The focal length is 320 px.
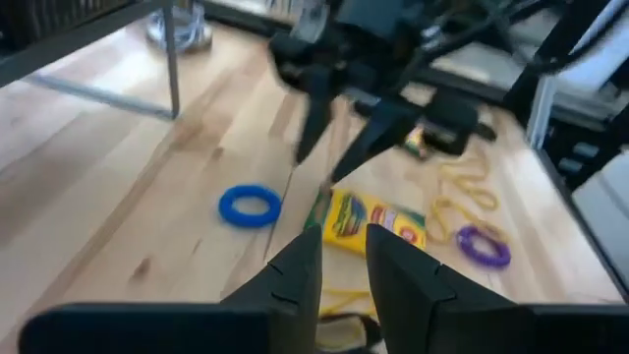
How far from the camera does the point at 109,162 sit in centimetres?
30.2

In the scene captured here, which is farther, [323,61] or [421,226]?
[421,226]

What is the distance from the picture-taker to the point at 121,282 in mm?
220

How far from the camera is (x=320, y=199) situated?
0.330m

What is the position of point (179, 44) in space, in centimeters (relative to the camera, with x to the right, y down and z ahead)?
(-20.6, -20.3, 47.3)

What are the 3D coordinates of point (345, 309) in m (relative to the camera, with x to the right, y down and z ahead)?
(0.022, 0.099, 0.244)

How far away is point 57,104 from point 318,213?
307 mm

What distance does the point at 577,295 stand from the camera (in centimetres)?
31.5

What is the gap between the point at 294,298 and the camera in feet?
0.194

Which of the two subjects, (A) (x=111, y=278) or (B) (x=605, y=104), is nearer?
(A) (x=111, y=278)

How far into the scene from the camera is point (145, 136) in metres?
0.339

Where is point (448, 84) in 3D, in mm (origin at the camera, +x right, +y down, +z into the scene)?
(250, -183, 603)

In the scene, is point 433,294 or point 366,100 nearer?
point 433,294

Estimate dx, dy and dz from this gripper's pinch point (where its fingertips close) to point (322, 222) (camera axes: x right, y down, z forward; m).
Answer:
(-0.005, 0.021, 0.196)

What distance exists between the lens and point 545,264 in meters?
0.337

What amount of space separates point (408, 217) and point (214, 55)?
1.289 feet

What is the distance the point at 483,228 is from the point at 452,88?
1.145 ft

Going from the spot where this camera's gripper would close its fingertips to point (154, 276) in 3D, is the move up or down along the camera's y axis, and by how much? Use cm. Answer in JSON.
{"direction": "down", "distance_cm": 5.1}

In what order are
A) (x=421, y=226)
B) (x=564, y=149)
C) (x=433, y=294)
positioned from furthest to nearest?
(x=564, y=149)
(x=421, y=226)
(x=433, y=294)

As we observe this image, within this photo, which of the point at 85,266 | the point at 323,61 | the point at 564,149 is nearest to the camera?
the point at 85,266

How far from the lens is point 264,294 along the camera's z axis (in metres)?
0.061

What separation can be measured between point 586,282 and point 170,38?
48.9 cm

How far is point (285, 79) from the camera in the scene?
0.308m

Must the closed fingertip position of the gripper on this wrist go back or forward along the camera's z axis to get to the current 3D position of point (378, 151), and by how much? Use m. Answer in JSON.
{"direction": "forward", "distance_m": 0.152}

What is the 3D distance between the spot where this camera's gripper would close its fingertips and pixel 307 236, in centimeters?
2.0

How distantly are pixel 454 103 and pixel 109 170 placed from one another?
1.001ft

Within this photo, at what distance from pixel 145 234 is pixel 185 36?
1.141 ft
